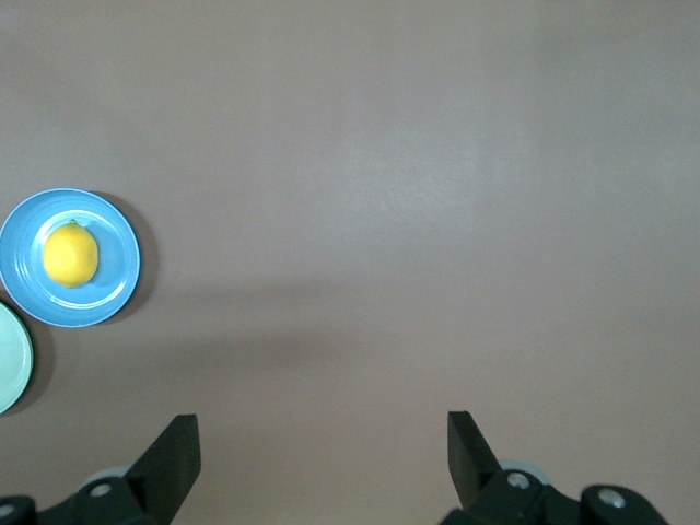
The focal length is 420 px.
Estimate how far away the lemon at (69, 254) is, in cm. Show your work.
True size ≈ 7.8 cm
Edges: (54, 230), (85, 281)
Size in pixels = √((85 - 54)² + (281 - 230)²) = 60 px
Depth = focal length · true size / size in pixels = 420 · 7.8 / 60 = 54.6 cm
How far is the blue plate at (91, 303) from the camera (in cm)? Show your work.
True size ≈ 19.7 cm
Edges: (69, 188), (69, 326)
Size in pixels = 326 - 188 = 138 px
Depth = focal length · true size / size in pixels = 420 · 19.7 / 138 = 60.0 cm
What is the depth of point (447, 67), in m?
0.605
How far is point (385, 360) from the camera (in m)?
0.643
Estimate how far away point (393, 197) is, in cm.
62.1
